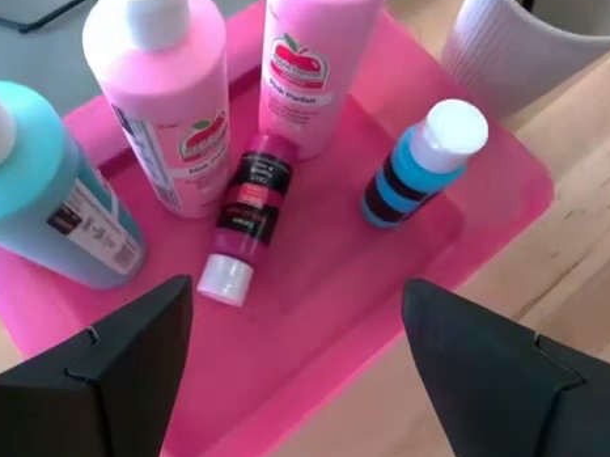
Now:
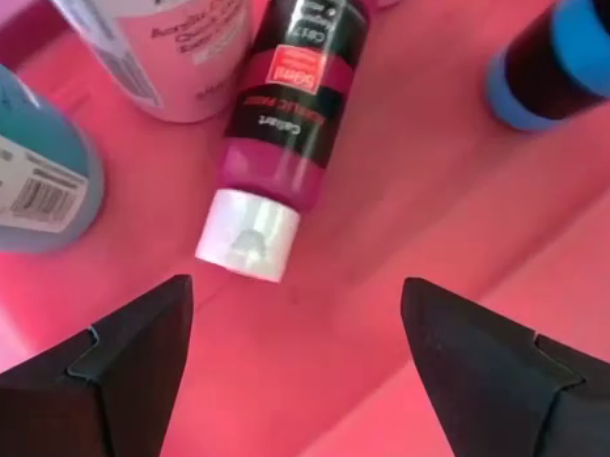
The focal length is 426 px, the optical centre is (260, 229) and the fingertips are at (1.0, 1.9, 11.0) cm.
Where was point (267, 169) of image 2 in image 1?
[237, 244]
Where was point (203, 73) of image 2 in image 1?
[206, 196]
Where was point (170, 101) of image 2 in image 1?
[187, 207]
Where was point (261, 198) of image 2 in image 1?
[233, 259]
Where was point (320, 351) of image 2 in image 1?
[265, 350]
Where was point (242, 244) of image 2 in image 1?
[222, 283]
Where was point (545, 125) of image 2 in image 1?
[390, 225]
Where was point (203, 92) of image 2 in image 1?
[205, 203]
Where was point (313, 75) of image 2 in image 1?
[260, 198]
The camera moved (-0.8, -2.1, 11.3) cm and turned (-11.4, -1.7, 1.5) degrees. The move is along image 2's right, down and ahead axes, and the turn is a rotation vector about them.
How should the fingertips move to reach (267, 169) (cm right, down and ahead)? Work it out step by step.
Match in image 1: (237, 244)
Lens distortion: small
Corrected for the turn = (237, 244) rotated by (11.4, 1.7, -1.5) degrees = (249, 159)
Disparity in x = 249 − 267 = -18 px
Pixels from centre = 249 − 260 = -11 px
Depth = (focal length × move right − pixels from centre × move ahead) / disparity = (426 × (-0.8) − (-11) × 11.3) / (-18) = (-340.8 − (-124.3)) / (-18) = -216.5 / (-18) = 12.0 cm
Right of the camera = (x − centre x) × depth / focal length = (267 − 260) × 12.0 / 426 = 0.2 cm
Down from the camera = (y − centre y) × depth / focal length = (169 − 229) × 12.0 / 426 = -1.7 cm
From the fingertips = (right, down, depth) − fingertips = (0.2, -1.7, 12.0) − (1.0, 1.9, 11.0) = (-0.8, -3.6, 1.0) cm
If I closed now, would that point be between the fingertips? no
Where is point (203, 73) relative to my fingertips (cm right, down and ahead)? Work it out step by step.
Match in image 1: (206, 196)
Lens distortion: small
Corrected for the turn = (206, 196) rotated by (11.4, 1.7, -1.5) degrees = (215, 110)
Disparity in y = 110 − 73 = 37 px
Pixels from centre = 110 − 229 = -119 px
Depth = (focal length × move down − pixels from centre × move ahead) / disparity = (426 × (-2.1) − (-119) × 11.3) / 37 = (-894.6 − (-1344.7)) / 37 = 450.1 / 37 = 12.2 cm
Right of the camera = (x − centre x) × depth / focal length = (203 − 260) × 12.2 / 426 = -1.6 cm
Down from the camera = (y − centre y) × depth / focal length = (73 − 229) × 12.2 / 426 = -4.5 cm
From the fingertips = (right, down, depth) − fingertips = (-1.6, -4.5, 12.2) − (1.0, 1.9, 11.0) = (-2.6, -6.4, 1.2) cm
If I closed now, would that point be between the fingertips? no
